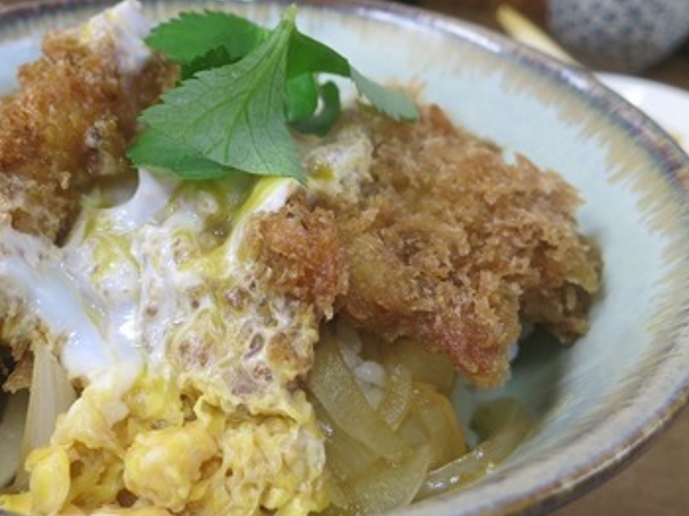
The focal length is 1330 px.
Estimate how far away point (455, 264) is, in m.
0.220
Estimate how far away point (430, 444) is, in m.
0.215
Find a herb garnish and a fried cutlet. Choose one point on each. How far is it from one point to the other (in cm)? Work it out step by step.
Herb garnish: at (247, 97), depth ≈ 22.1 cm
Fried cutlet: at (38, 199), depth ≈ 21.6 cm
Difference across the image ≈ 3.8 cm
Depth difference = 22.1 - 21.6 = 0.5 cm
Distance = sqrt(difference across the image^2 + depth difference^2) = sqrt(3.8^2 + 0.5^2) = 3.8 cm
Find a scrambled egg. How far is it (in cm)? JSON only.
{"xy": [146, 349], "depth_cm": 20.7}
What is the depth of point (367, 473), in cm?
20.8
